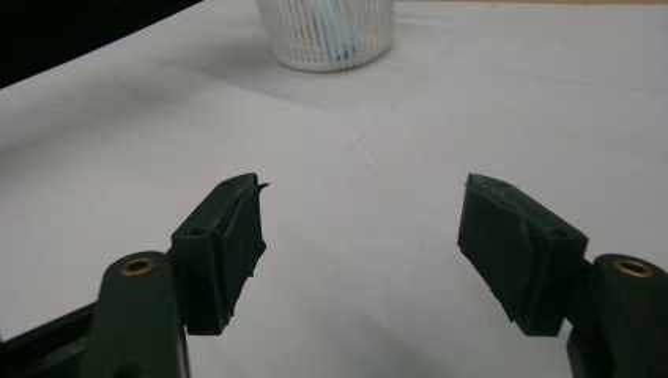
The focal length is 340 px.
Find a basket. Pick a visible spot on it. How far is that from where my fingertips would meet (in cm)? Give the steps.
Where the fingertips would meet: at (360, 208), depth ~ 11.2 cm
Basket: at (328, 37), depth ~ 28.3 cm
Forward = object depth - fingertip depth = 28.3 - 11.2 = 17.1 cm
Right of the fingertips ~ -1.3 cm
Down from the fingertips ~ -13.2 cm
Total distance = sqrt(forward**2 + right**2 + down**2) = sqrt(17.1**2 + (-1.3)**2 + (-13.2)**2) = 21.6 cm
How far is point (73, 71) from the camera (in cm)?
44.6
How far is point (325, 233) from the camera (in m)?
0.177
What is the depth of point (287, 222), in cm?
18.7
